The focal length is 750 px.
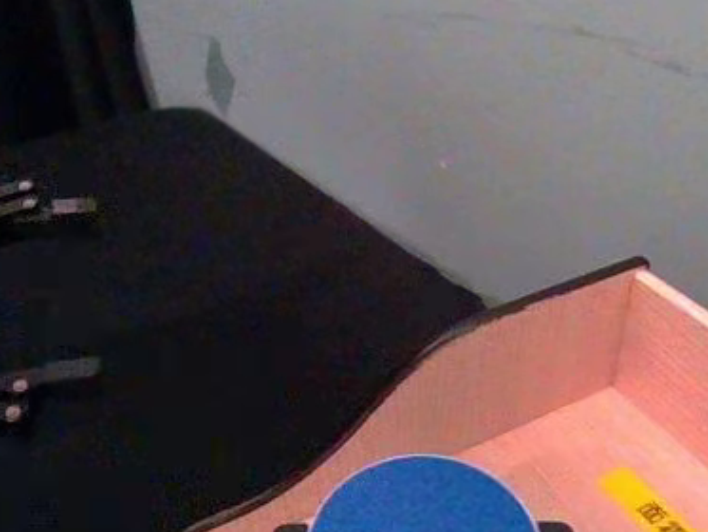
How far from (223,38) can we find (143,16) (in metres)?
0.218

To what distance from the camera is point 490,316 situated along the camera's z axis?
239mm

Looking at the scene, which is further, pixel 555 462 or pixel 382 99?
pixel 382 99

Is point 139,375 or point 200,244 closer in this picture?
point 139,375

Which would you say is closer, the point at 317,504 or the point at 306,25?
the point at 317,504

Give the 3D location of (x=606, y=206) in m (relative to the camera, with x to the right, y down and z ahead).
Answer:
(0.124, -0.029, 0.363)

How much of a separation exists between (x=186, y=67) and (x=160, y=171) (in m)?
0.174

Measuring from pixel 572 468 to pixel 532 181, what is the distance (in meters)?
0.191

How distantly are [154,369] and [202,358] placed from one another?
2.8cm

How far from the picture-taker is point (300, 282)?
0.514m

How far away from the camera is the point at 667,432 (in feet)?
0.861

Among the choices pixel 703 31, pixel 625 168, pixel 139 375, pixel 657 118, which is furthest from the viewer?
pixel 139 375

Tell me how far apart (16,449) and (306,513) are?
0.227 meters

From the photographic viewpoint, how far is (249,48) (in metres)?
0.654

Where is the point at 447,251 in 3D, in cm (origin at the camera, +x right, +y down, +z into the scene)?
(6.3, -0.9, 50.2)

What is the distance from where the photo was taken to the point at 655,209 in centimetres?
33.8

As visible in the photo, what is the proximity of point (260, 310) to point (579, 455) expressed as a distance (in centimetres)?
27.3

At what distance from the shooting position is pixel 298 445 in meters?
0.387

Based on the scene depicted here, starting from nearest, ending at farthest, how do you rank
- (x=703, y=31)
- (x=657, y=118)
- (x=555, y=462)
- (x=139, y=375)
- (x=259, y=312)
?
(x=555, y=462)
(x=703, y=31)
(x=657, y=118)
(x=139, y=375)
(x=259, y=312)

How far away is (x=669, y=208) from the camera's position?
13.04 inches

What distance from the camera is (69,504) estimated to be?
363 millimetres

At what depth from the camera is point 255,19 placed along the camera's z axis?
0.622m

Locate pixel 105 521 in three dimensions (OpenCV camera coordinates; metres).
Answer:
(-0.118, 0.122, 0.353)
